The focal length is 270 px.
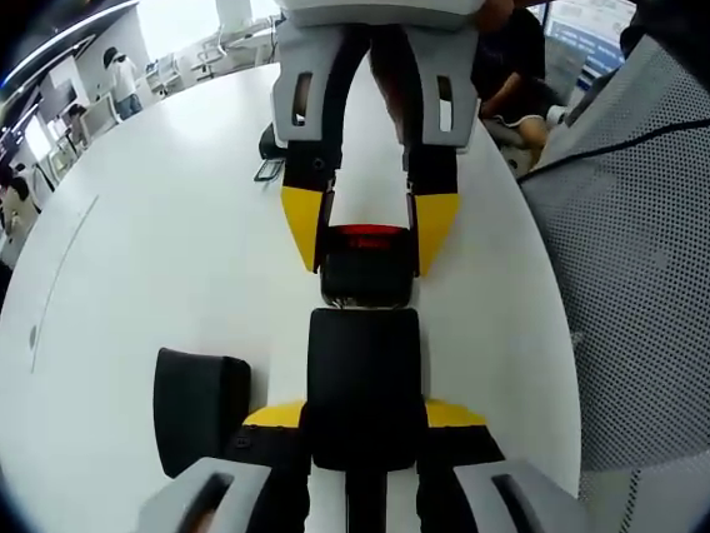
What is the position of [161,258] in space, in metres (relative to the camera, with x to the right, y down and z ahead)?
(-0.162, -0.008, 0.181)

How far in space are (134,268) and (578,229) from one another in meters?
0.369

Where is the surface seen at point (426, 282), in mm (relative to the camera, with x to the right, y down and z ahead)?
(45, 10, 161)

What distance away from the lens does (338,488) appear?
0.330ft

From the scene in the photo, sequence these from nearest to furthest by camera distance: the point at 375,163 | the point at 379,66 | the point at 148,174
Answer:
the point at 379,66 → the point at 375,163 → the point at 148,174

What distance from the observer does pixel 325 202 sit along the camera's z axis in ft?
0.425

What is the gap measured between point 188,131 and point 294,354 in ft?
1.233

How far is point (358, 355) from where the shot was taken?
0.341 ft

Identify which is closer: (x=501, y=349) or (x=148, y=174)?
(x=501, y=349)

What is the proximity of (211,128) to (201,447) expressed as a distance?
374 mm

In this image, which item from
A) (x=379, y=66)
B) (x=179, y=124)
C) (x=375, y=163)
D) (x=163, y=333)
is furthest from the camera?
(x=179, y=124)

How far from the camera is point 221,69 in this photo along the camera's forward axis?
2619 millimetres

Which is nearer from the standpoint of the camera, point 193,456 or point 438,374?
point 193,456

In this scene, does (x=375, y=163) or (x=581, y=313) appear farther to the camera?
(x=375, y=163)

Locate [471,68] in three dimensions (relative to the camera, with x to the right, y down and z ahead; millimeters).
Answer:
(51, -90, 86)

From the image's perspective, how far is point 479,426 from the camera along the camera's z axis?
0.075 m

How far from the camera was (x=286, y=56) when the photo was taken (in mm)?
96

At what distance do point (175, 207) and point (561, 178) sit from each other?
348 mm

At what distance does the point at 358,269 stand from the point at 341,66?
10.4cm

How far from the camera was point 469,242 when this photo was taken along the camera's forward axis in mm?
177

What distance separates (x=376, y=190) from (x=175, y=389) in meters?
0.192

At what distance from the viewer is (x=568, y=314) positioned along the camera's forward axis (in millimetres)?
151

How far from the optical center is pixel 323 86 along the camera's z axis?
0.103 m
